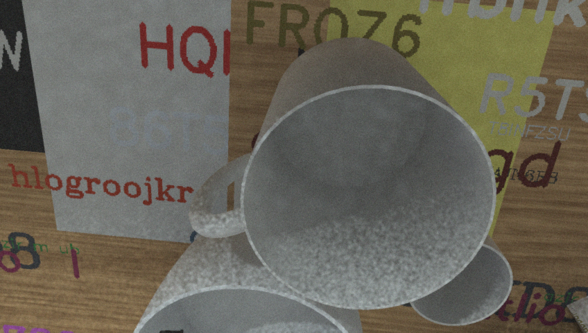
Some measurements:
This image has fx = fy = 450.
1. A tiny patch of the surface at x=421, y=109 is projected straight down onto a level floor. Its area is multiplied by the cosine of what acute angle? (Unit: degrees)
0
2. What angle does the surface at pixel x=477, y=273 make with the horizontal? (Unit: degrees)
83
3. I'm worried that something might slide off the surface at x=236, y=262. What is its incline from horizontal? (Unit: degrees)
88
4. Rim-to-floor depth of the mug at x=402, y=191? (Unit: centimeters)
10.6
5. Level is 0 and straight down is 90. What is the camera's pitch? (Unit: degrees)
66
